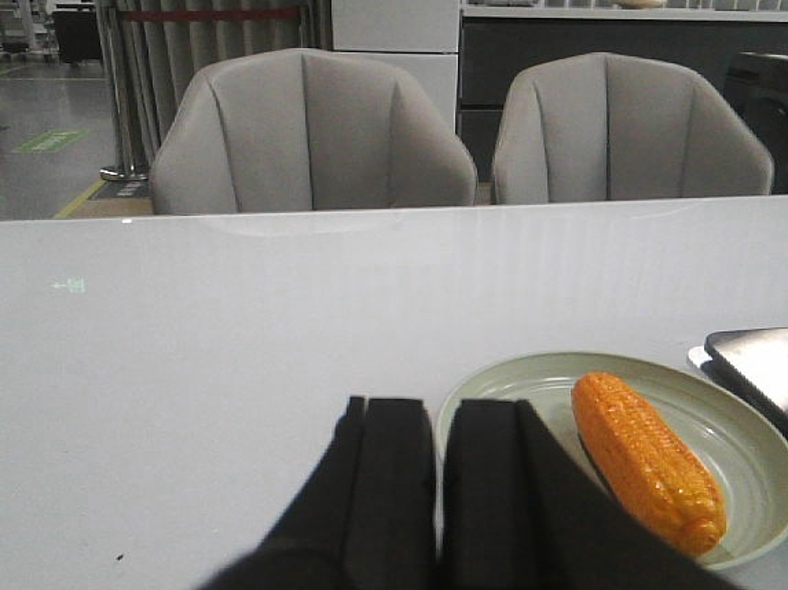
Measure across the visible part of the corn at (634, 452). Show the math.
Actual size ≈ 12.1 cm
Edge pixels: (575, 385), (715, 544)
Size in pixels = √((715 - 575)² + (544 - 385)²) = 212 px
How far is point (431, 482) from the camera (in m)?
0.090
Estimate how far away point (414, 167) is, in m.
1.095
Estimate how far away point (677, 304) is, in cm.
61.8
